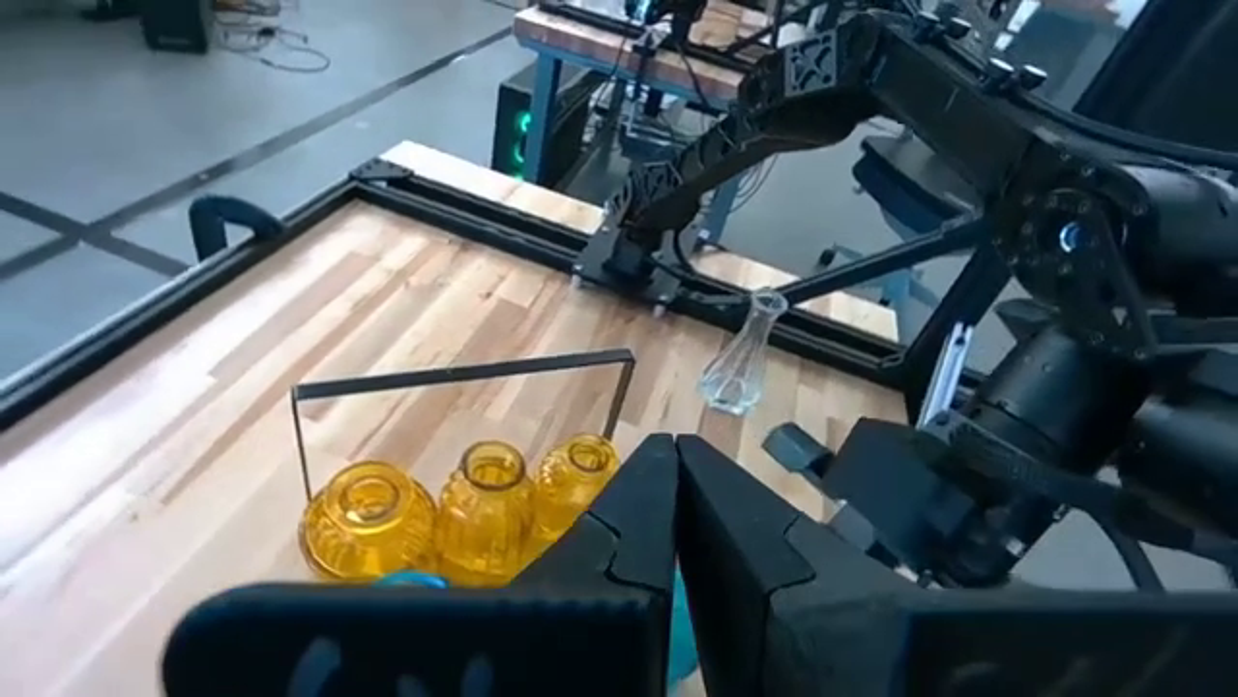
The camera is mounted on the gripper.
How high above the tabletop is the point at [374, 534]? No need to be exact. 0.14 m.
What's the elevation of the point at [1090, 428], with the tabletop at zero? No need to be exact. 0.30 m.
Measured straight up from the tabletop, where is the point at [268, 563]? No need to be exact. 0.00 m.
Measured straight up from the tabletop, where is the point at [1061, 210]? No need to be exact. 0.37 m.
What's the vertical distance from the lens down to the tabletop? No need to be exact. 0.45 m.
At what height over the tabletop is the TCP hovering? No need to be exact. 0.36 m.
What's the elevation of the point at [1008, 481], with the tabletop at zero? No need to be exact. 0.28 m.
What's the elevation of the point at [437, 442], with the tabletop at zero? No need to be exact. 0.00 m.
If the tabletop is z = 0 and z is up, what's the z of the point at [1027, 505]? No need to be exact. 0.27 m.
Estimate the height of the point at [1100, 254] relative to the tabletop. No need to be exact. 0.36 m.
